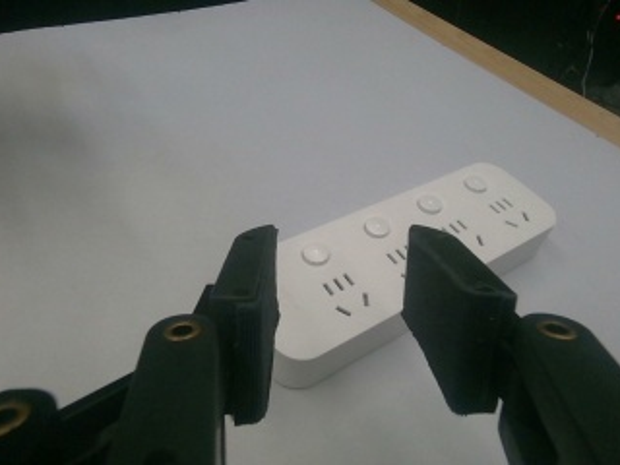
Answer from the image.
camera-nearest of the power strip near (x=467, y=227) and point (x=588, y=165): the power strip near (x=467, y=227)
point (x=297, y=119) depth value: 37.5cm
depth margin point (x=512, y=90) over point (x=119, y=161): 13.9cm
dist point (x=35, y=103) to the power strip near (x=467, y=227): 35.8cm
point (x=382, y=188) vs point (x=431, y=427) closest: point (x=431, y=427)
